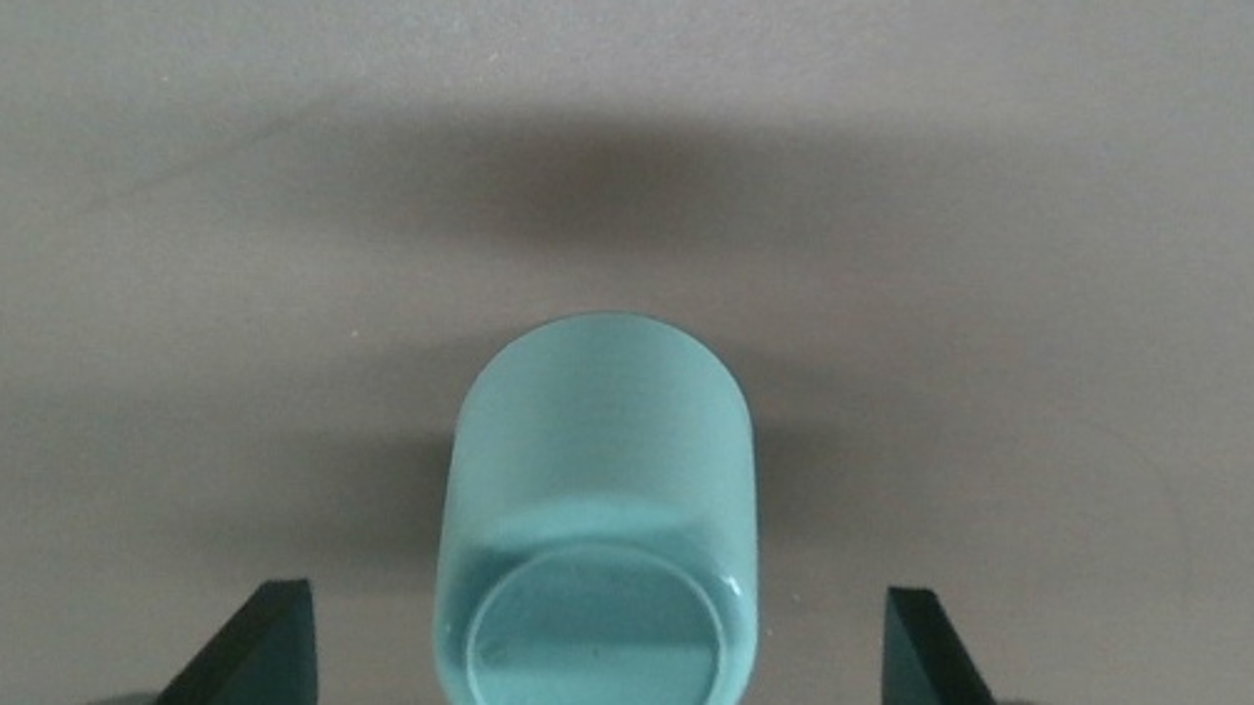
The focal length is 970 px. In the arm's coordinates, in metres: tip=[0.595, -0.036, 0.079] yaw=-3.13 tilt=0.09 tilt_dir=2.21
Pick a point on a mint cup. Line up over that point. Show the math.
Mint cup: at (598, 583)
Going straight down, the gripper lands at: (609, 610)
Offset right in the image ≈ -0.002 m
Offset up in the image ≈ 0.007 m
Image right, in the arm's axes = (cos(yaw), sin(yaw)) = (cos(-3.13), sin(-3.13)) = (-1.000, -0.012)
Image up, in the arm's axes = (-sin(yaw), cos(yaw)) = (0.012, -1.000)
Move = offset right * image right + offset up * image up = -0.002 * (-1.000, -0.012) + 0.007 * (0.012, -1.000) = (0.002, -0.007) m
New position = tip + move = (0.595, -0.036) + (0.002, -0.007) = (0.597, -0.043) m
Distance to move = sqrt(0.002^2 + (-0.007)^2) = 0.007 m
Lined up before moving (within 0.02 m)? 0.007 < 0.02, so yes
